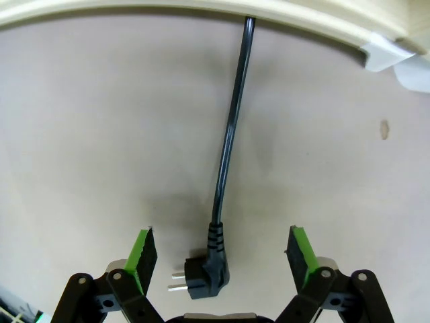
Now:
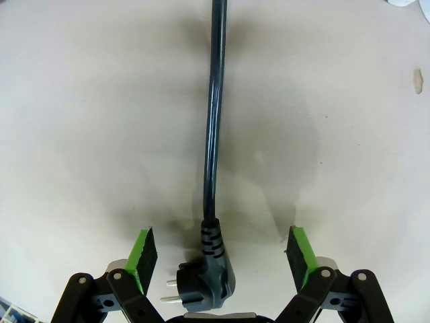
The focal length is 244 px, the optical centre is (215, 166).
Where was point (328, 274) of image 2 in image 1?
on the gripper
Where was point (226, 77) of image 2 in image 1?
[240, 120]
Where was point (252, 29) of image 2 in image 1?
[261, 87]
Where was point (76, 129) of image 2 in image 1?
[120, 141]
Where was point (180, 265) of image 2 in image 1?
[186, 259]
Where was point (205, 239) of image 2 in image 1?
[211, 235]
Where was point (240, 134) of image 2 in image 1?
[245, 161]
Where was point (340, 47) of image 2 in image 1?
[323, 104]
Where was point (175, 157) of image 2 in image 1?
[196, 173]
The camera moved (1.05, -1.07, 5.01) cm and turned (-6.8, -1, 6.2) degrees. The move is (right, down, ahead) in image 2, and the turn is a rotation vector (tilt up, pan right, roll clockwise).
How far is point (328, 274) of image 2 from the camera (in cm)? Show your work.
In image 1: it moves with the camera, so can't triangulate
Estimated depth ≈ 8.7 cm
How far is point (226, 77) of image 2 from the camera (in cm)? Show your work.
In image 1: (240, 120)
Lens distortion: small
Without the rotation = (240, 120) rotated by (6.8, 1, -6.2) degrees = (238, 86)
Disparity in x = 238 − 226 = 12 px
Pixels from centre = 238 − 215 = 23 px
Depth = (focal length × move right − pixels from centre × move ahead) / disparity = (244 × 1.05 − 23 × 5.01) / 12 = (256.2 − 115.23) / 12 = 140.97 / 12 = 11.7 cm
